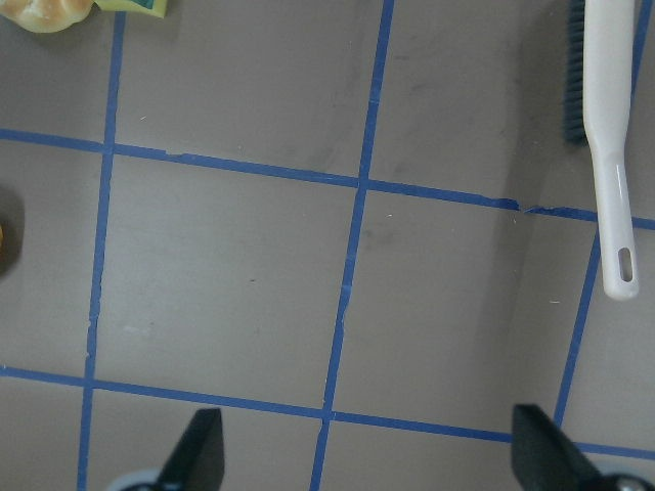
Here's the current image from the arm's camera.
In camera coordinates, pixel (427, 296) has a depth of 19in.
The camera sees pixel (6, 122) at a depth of 18in.
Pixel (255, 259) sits 18in from the camera.
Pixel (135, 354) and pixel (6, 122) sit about 10in from each other.
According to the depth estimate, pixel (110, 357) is 19in from the camera.
